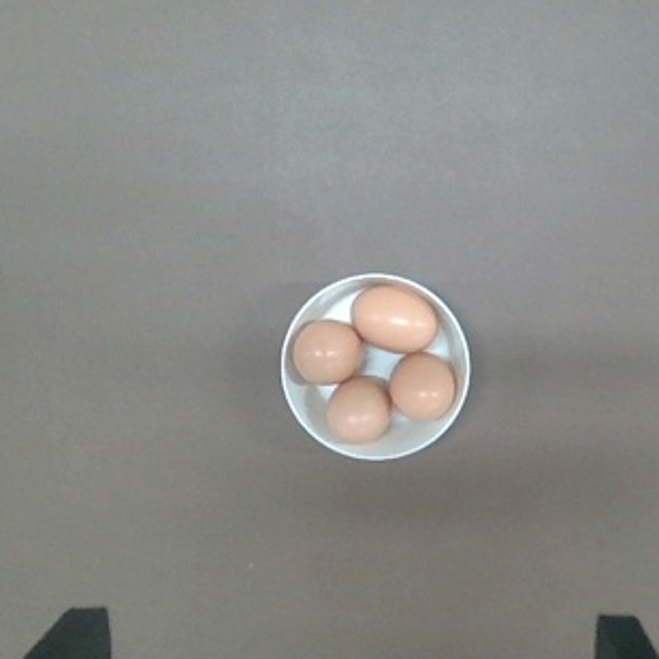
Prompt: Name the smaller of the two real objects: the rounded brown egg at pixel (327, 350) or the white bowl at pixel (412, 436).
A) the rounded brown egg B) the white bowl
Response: A

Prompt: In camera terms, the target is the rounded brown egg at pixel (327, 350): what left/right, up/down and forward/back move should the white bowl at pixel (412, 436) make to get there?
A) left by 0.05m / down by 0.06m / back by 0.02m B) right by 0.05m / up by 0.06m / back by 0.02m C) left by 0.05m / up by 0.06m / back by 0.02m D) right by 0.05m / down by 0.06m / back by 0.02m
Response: C

